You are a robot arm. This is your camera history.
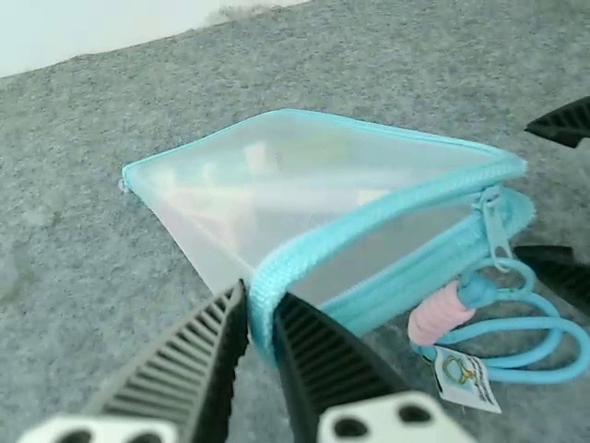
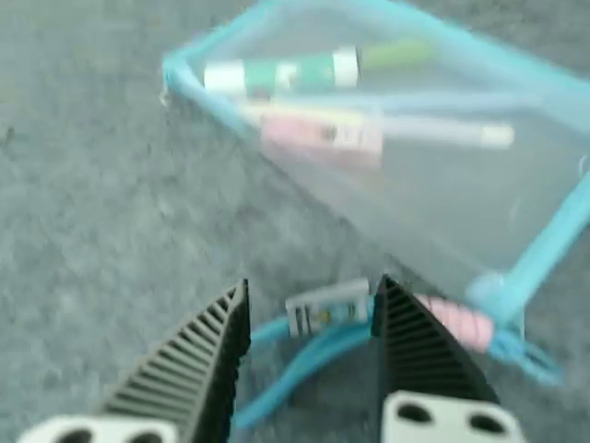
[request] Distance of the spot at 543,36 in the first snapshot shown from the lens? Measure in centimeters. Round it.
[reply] 34 centimetres.
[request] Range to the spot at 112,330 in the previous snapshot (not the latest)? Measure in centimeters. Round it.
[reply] The camera is 24 centimetres from the spot at 112,330 in the previous snapshot (not the latest).
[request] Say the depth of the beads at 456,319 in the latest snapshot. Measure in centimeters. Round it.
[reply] Looks like 15 centimetres.
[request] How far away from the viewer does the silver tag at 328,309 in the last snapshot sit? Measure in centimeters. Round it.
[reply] About 16 centimetres.
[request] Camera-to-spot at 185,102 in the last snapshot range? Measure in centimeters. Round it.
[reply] Depth: 25 centimetres.
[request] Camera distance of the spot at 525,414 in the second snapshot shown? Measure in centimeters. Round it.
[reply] The camera is 15 centimetres from the spot at 525,414 in the second snapshot shown.
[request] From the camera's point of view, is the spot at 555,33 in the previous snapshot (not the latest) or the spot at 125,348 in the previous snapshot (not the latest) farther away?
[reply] The spot at 555,33 in the previous snapshot (not the latest) sits farther back.
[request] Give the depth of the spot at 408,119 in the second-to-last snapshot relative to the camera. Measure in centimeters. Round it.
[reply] Roughly 30 centimetres.
